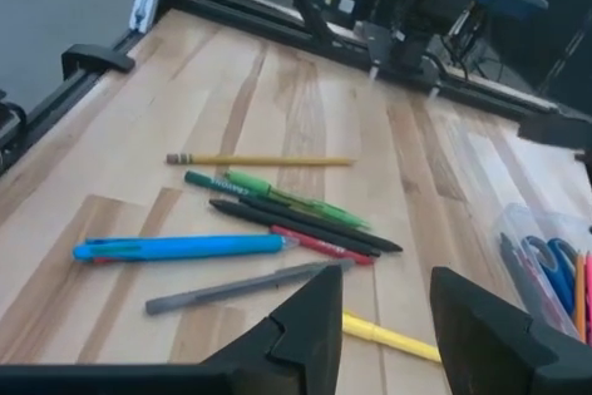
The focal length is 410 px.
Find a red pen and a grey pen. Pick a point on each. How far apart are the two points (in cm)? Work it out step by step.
Red pen: at (311, 242), depth ≈ 32.5 cm
Grey pen: at (286, 276), depth ≈ 29.8 cm
Gap across the image ≈ 2.8 cm
Depth gap = 32.5 - 29.8 = 2.7 cm
Straight-line distance = √(gap across the image² + depth gap²) = √(2.8² + 2.7²) = 3.9 cm
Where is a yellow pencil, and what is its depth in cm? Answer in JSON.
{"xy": [177, 158], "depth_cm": 34.8}
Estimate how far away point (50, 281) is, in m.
0.236
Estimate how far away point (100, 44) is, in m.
0.445
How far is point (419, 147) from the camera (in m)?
0.528
